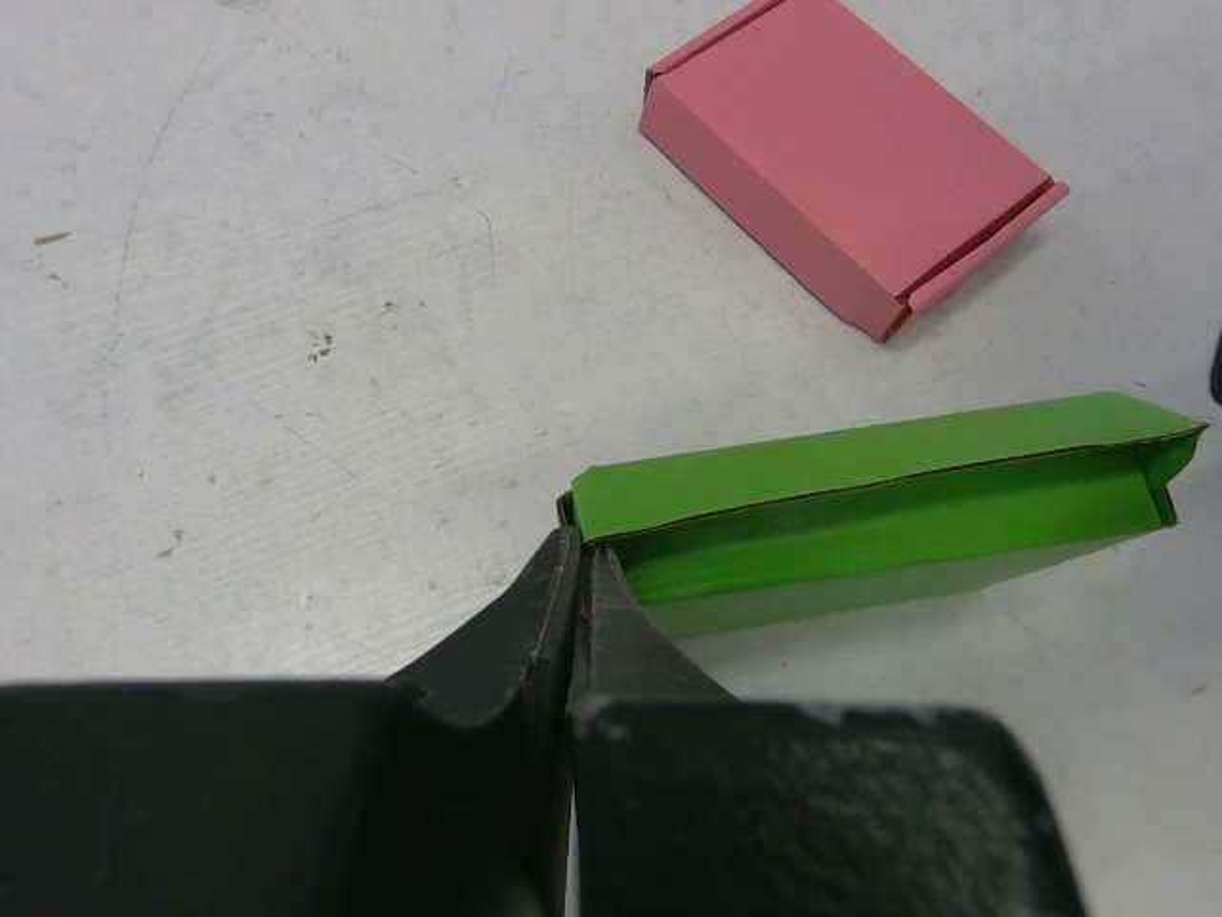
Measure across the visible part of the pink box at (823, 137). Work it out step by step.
Physical size: about 12.9 cm
Opposite edges: (705, 34), (973, 268)
Size in the image = sqrt((973 - 705)^2 + (268 - 34)^2) = 356 px
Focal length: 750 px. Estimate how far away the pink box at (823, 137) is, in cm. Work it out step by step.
Depth = focal length * physical size / size in the image = 750 * 12.9 / 356 = 27.2 cm
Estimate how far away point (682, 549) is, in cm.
15.2
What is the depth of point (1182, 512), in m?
0.241
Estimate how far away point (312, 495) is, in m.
0.237
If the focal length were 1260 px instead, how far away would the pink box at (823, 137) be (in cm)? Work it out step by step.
Depth = focal length * physical size / size in the image = 1260 * 12.9 / 356 = 45.7 cm
